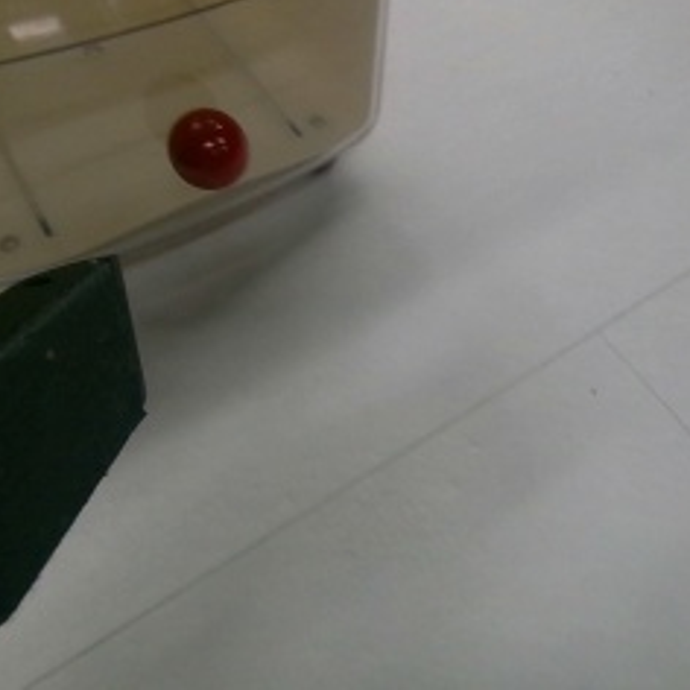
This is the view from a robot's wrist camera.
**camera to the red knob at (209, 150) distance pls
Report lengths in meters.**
0.14

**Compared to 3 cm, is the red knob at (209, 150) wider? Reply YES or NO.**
NO

